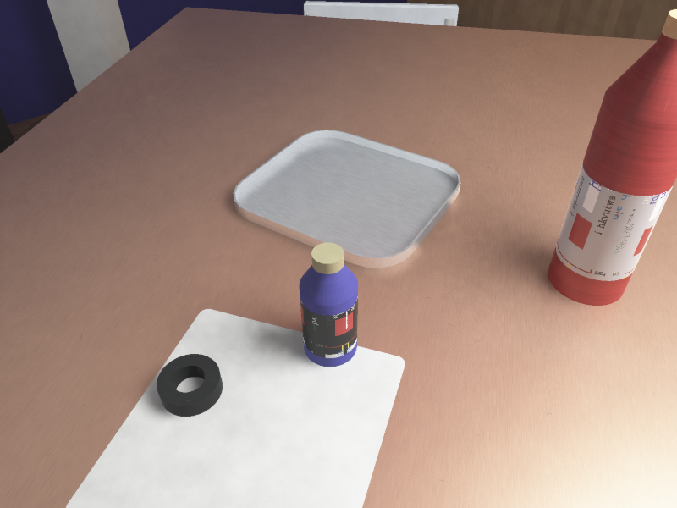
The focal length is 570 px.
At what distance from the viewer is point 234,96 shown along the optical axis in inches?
41.72

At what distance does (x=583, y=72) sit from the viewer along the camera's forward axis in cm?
112.5

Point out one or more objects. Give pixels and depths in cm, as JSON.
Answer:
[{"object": "bottle", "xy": [329, 307], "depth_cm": 53.2}, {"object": "tray", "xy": [349, 196], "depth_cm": 81.5}]

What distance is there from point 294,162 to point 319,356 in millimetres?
393

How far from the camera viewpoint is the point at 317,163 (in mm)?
879

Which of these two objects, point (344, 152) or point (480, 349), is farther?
point (344, 152)

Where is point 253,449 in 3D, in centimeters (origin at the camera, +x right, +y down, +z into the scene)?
(-7.8, 18.0, 52.3)

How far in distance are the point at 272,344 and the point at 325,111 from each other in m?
0.53

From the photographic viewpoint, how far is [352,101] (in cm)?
104.2

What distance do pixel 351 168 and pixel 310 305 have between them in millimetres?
378

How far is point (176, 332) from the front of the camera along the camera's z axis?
0.63 metres

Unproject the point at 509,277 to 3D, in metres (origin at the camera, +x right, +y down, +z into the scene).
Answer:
(0.208, 0.028, 0.690)

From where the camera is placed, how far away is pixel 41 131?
96.9 cm

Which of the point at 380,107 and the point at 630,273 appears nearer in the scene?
the point at 630,273

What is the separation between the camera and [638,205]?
0.56 meters

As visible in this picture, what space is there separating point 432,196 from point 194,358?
411mm

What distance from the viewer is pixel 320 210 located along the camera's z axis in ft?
2.59

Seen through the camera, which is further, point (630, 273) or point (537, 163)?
point (537, 163)
